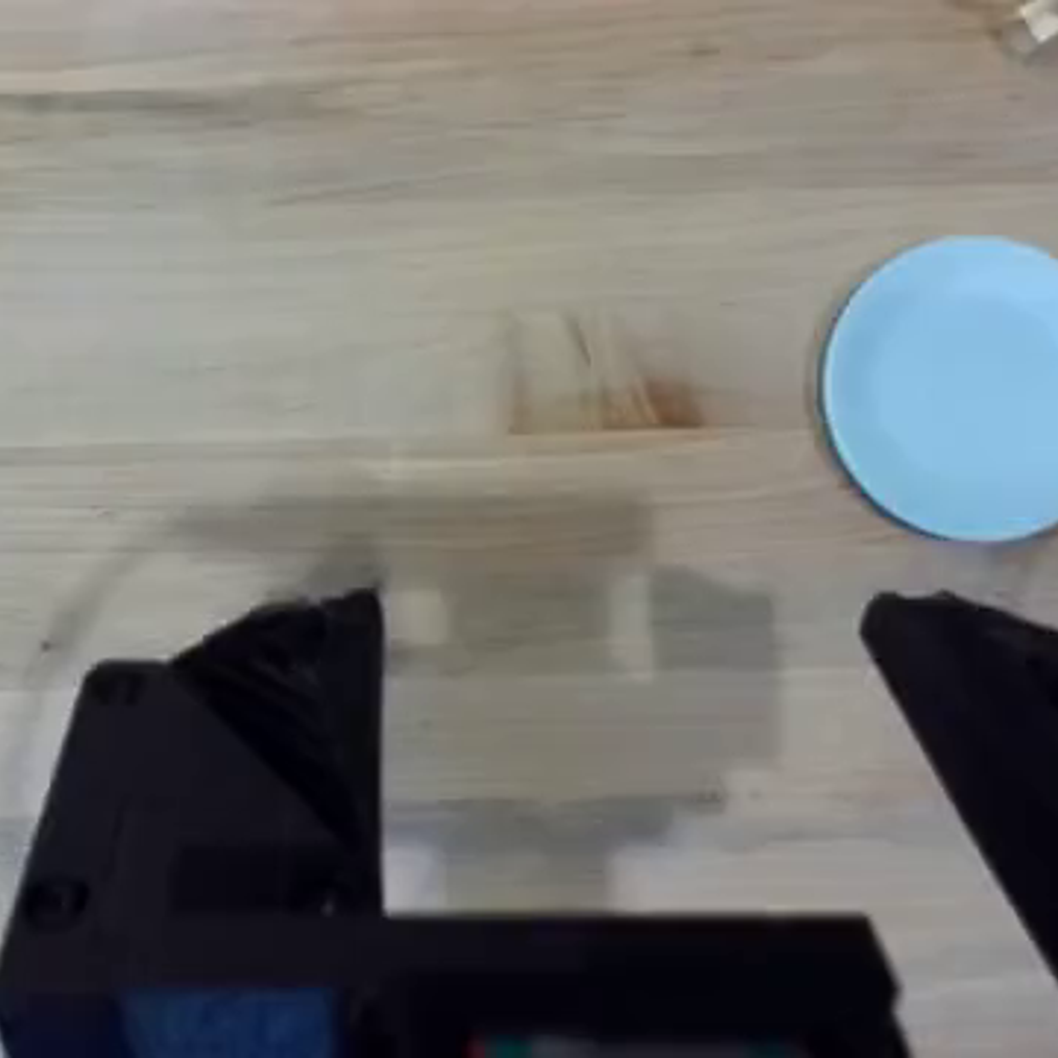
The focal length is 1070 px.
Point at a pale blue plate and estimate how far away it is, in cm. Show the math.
Pixel: (974, 362)
Opposite edges: (977, 239), (977, 539)
Apparent size = 539 − 239 = 300 px
True size ≈ 11.3 cm
Depth = focal length × true size ÷ apparent size = 1070 × 11.3 ÷ 300 = 40.3 cm
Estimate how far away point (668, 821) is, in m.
0.400
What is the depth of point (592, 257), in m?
0.409
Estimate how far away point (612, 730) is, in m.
0.402
